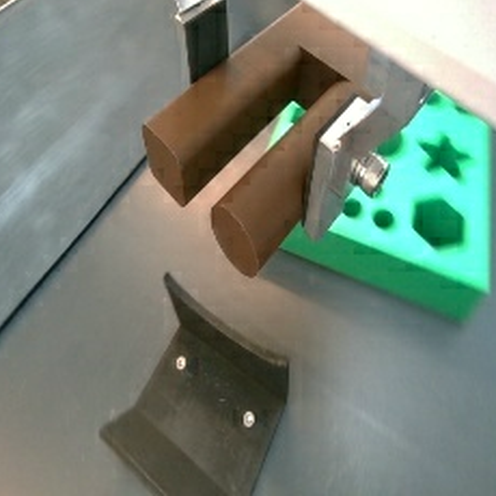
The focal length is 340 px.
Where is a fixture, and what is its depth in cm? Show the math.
Position in the image: (199, 404)
Opposite edges: (152, 380), (275, 430)
Apparent size = √((275 - 152)² + (430 - 380)²) = 133 px
Real size ≈ 12.0 cm
Depth = focal length · real size / apparent size = 340 · 12.0 / 133 = 30.7 cm
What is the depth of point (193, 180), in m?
0.138
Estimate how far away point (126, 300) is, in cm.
36.9
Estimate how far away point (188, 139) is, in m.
0.132
